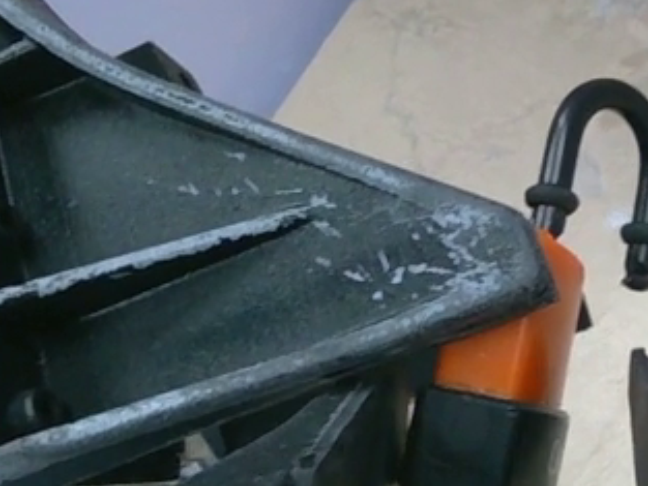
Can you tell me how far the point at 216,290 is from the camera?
5.48 inches

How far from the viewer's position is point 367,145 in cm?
61.5

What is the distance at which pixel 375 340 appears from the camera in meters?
0.127

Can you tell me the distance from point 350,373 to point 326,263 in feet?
0.053

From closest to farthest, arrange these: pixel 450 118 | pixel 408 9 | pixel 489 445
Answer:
pixel 489 445 < pixel 450 118 < pixel 408 9

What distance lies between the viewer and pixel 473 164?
540 mm

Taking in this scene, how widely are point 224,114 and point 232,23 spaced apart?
0.568 metres

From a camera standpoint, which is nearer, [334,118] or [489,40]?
[489,40]

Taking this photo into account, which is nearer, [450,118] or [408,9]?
[450,118]

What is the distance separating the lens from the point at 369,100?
2.068ft

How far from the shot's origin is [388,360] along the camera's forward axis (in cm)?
12.9

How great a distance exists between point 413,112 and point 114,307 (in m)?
0.467

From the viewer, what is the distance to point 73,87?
15.4 centimetres

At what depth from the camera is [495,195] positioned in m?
0.519

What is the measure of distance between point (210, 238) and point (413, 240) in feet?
0.096

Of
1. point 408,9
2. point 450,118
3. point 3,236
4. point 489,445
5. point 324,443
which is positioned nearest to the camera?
point 324,443

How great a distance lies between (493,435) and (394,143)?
481 millimetres

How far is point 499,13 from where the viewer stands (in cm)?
57.1

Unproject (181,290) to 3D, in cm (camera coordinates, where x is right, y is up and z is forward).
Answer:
(-2.0, -0.7, 14.1)

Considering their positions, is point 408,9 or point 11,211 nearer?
point 11,211

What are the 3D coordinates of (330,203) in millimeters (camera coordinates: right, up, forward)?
(1, 6, 136)

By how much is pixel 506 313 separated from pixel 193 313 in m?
0.046

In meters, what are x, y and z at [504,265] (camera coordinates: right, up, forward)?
(0.025, -0.003, 0.125)
